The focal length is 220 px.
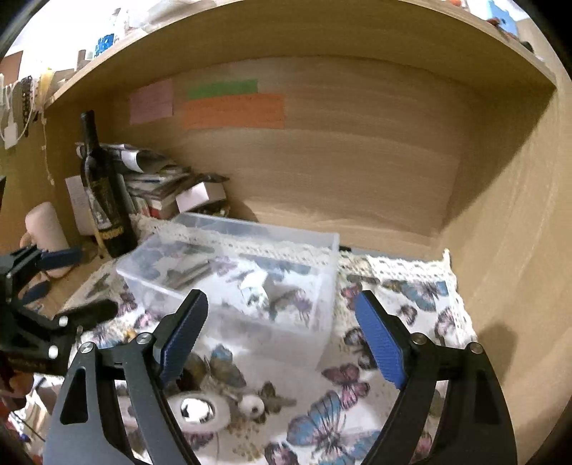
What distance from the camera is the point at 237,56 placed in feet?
0.853

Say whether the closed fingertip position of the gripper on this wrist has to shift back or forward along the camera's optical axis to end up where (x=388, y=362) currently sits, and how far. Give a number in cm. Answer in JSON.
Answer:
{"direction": "back", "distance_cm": 6.2}

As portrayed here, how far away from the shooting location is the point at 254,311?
10.80 inches

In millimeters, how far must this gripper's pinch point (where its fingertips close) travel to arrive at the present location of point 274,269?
216

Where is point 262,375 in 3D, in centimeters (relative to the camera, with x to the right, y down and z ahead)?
(-1.9, 14.6, 20.0)

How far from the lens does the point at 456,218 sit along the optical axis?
0.932 feet

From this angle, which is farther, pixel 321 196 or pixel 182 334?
pixel 321 196

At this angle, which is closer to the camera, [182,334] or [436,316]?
[182,334]

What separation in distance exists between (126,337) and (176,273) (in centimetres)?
13.8

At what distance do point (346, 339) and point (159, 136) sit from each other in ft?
1.702

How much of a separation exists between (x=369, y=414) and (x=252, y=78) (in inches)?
19.30

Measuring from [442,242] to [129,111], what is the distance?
740 millimetres

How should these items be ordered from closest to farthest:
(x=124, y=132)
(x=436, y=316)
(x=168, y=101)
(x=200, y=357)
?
(x=200, y=357), (x=436, y=316), (x=168, y=101), (x=124, y=132)

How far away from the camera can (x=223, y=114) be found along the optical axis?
352mm

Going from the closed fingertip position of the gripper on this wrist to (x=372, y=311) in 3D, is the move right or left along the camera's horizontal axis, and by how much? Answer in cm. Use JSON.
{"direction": "right", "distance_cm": 4.0}

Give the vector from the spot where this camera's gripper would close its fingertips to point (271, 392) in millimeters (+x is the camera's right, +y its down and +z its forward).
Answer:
(-11, 121, 55)

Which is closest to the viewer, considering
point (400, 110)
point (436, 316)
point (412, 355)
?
point (412, 355)

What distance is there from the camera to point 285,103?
31.8 centimetres

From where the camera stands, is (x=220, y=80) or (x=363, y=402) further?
(x=220, y=80)

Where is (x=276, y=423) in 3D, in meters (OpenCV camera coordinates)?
(-0.004, 0.177, 0.154)

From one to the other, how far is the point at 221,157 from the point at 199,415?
1.340 feet

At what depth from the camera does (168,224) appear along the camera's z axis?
31.4 centimetres

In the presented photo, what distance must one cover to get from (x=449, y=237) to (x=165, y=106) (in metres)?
0.608

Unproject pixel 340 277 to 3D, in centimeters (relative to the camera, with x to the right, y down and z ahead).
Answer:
(9.4, 6.3, 32.9)

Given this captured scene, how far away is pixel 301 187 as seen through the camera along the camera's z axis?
39.2 cm

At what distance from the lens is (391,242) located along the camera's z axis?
393mm

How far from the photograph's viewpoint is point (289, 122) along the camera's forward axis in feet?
1.098
